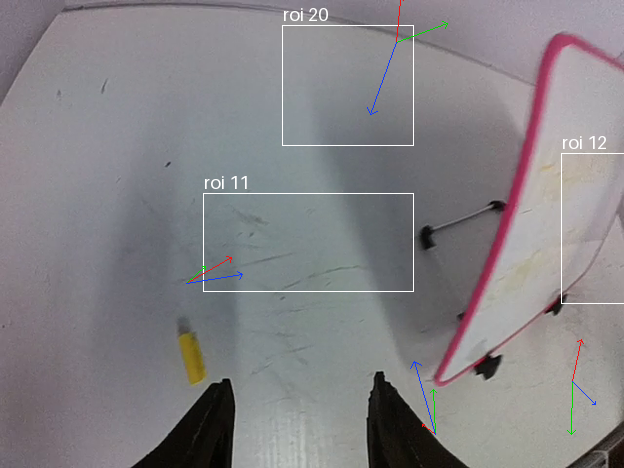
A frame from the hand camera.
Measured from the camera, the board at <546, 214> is 17.3 cm away.
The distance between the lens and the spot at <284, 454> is 23.3 cm.
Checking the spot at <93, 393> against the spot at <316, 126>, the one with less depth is the spot at <93, 393>.
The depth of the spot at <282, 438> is 23.8 cm.
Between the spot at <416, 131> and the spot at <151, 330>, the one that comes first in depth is the spot at <151, 330>.
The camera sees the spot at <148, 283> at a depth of 26.2 cm.
